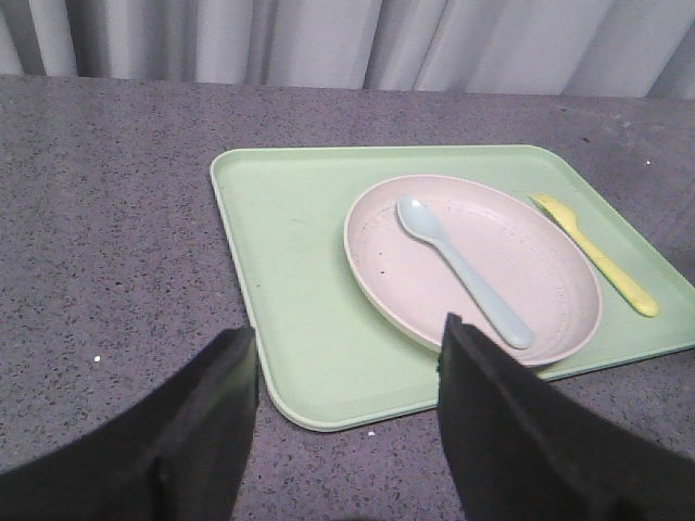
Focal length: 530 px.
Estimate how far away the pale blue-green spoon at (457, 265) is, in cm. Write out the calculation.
True size ≈ 15.9 cm
Edge pixels: (398, 199), (530, 345)
Size in pixels = √((530 - 398)² + (345 - 199)²) = 197 px
Distance from the camera = focal length · true size / size in pixels = 530 · 15.9 / 197 = 42.8 cm
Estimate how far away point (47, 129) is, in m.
0.452
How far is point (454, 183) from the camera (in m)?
0.477
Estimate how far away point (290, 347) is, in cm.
34.0
